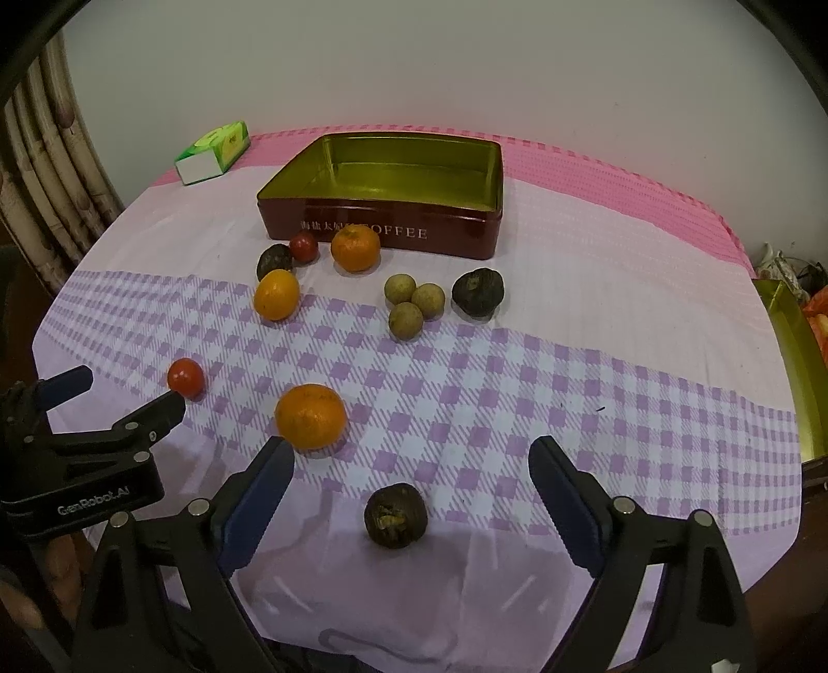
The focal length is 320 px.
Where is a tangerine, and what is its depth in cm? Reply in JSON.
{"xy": [356, 247], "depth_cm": 24.1}
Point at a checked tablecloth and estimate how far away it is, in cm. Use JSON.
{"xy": [570, 363], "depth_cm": 20.9}
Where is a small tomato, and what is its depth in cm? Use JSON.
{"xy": [304, 246], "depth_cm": 25.4}
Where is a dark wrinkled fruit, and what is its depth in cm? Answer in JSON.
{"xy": [396, 515], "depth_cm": 14.1}
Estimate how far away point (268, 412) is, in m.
0.193
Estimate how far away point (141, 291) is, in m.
0.263
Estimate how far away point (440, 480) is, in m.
0.170
